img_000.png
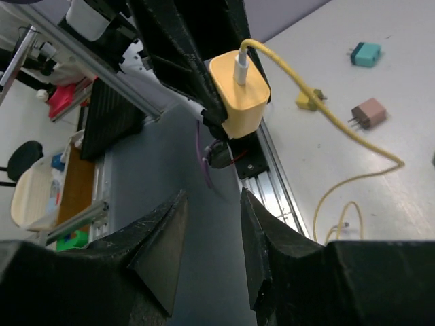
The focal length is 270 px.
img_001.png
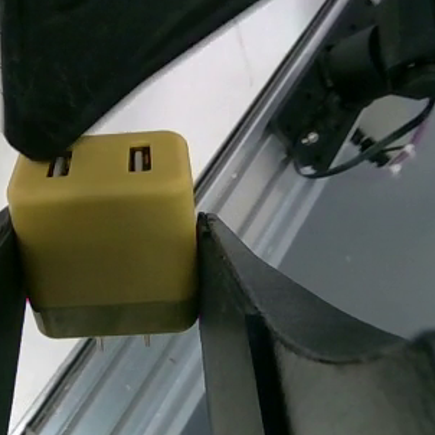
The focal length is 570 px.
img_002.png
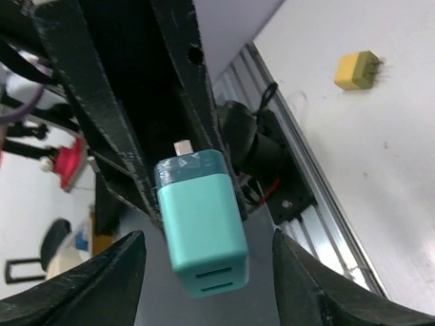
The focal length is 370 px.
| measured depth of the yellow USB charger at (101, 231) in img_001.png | 12 centimetres. |
